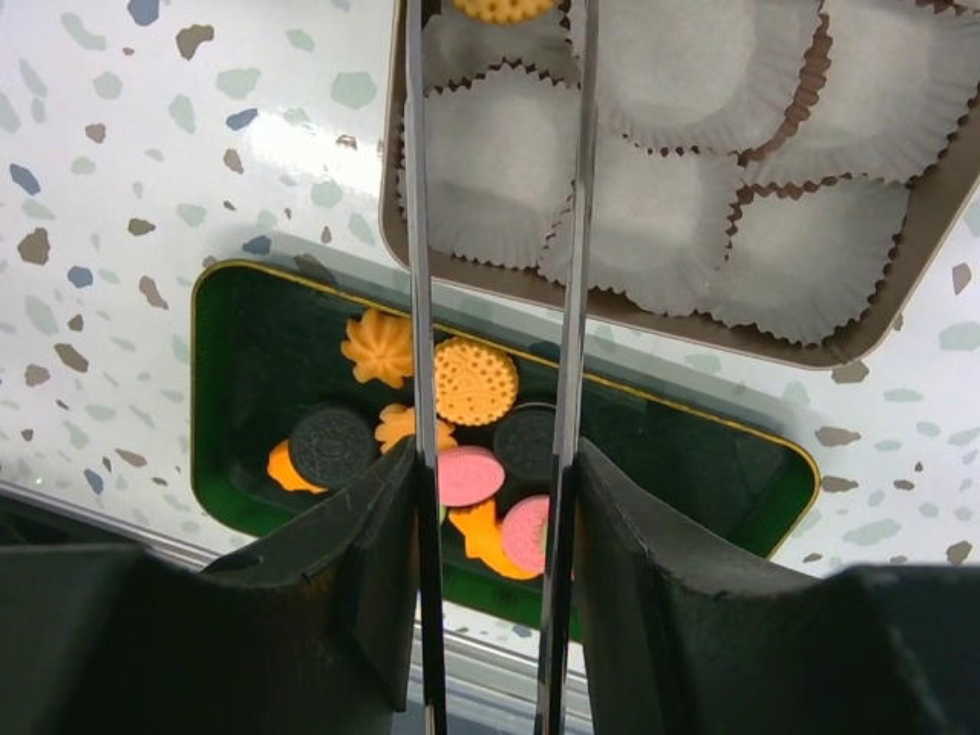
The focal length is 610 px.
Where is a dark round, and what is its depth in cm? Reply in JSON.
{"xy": [331, 443], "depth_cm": 31.4}
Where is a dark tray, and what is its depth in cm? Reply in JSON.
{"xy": [270, 325], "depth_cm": 31.0}
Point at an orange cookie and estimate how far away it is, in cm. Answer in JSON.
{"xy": [475, 374], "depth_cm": 29.0}
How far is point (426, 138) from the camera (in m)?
0.247
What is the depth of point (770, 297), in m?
0.253
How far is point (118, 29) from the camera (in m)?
0.250
